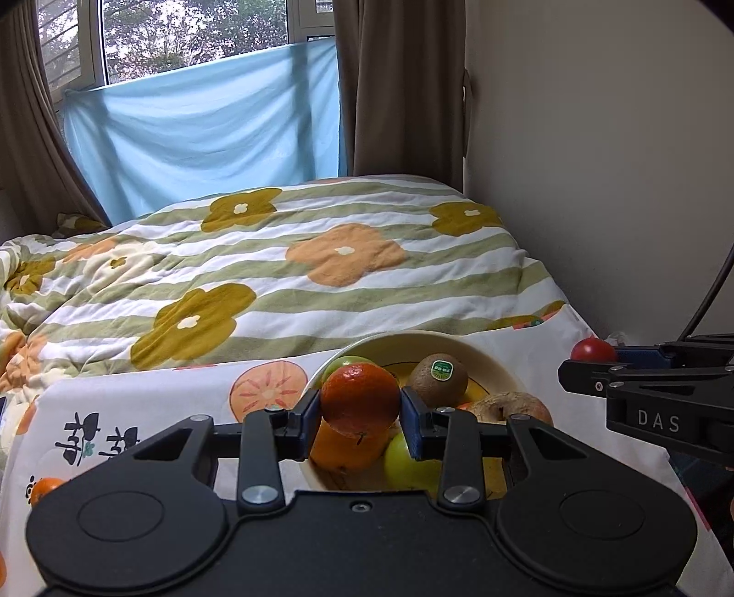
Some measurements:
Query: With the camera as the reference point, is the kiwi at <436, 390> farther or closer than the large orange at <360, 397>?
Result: farther
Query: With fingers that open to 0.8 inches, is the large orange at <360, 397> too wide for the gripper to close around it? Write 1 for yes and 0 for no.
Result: 1
